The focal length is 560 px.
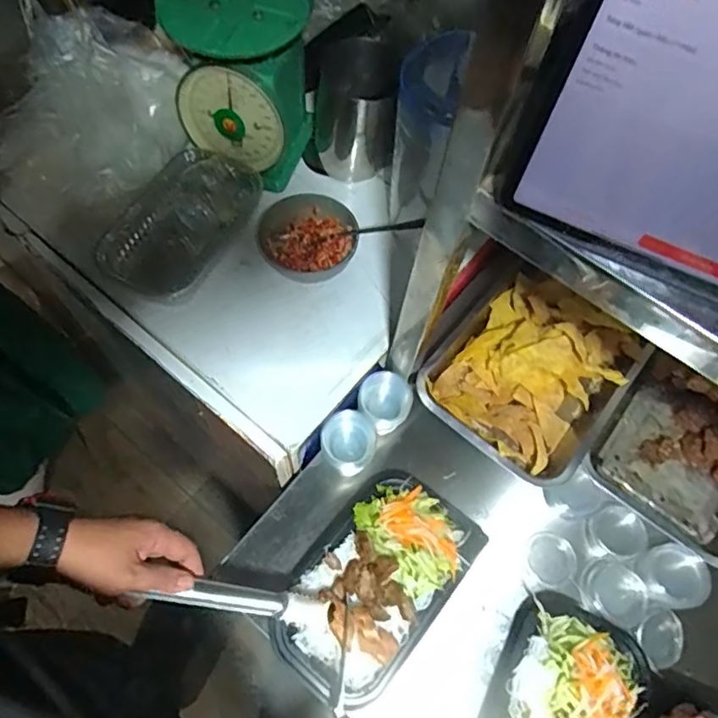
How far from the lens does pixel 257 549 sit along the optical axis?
23.96 inches

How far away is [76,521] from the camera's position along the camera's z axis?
1.568ft

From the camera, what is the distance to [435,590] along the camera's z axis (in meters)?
0.582

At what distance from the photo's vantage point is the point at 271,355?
64.9cm

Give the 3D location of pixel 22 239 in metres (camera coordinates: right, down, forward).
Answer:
(-0.415, -0.148, 0.693)

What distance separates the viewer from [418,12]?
2.326ft

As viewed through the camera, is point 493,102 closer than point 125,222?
Yes

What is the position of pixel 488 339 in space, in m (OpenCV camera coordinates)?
(0.161, -0.025, 0.696)

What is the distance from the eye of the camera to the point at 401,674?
3.855ft

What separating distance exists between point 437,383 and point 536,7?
466mm

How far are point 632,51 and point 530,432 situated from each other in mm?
470

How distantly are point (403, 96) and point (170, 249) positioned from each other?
0.315 m

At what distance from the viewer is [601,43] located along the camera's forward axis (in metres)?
0.265

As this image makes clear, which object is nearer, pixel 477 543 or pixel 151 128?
pixel 477 543

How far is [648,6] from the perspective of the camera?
248 millimetres

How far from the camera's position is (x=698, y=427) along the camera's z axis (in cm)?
70.1

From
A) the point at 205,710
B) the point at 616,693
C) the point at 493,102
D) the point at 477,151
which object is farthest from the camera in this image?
the point at 205,710

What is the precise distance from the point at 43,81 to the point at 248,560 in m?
0.628

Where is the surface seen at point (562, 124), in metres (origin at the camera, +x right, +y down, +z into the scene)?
(0.109, -0.125, 0.301)

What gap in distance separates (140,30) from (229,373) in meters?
0.528

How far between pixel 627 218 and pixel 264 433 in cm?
40.7

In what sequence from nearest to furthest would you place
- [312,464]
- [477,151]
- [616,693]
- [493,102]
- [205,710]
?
[493,102]
[477,151]
[616,693]
[312,464]
[205,710]

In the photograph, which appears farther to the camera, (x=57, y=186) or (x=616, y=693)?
(x=57, y=186)
